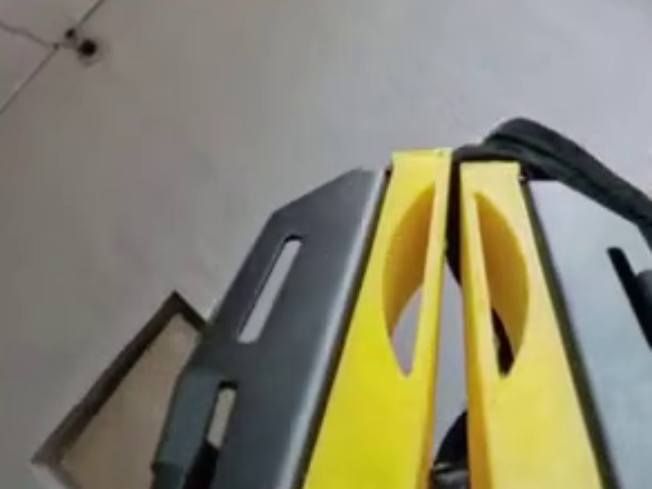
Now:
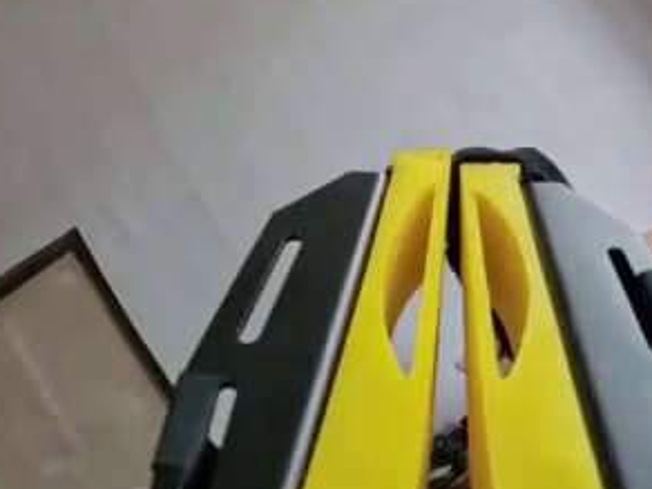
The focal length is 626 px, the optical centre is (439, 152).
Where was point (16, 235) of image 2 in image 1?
[125, 313]
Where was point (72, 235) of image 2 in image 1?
[174, 299]
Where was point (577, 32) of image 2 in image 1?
out of view
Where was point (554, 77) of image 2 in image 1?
[581, 17]
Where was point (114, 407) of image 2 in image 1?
hidden
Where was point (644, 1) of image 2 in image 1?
out of view
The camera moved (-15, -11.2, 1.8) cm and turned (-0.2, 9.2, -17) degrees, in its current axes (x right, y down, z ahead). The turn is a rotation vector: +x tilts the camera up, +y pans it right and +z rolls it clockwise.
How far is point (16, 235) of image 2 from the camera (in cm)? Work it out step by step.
Match in image 1: (125, 313)
Lens distortion: too large to triangulate
Estimated depth ≈ 187.5 cm
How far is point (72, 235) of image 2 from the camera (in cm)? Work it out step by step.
Match in image 1: (174, 299)
Lens distortion: too large to triangulate
Estimated depth ≈ 192.3 cm
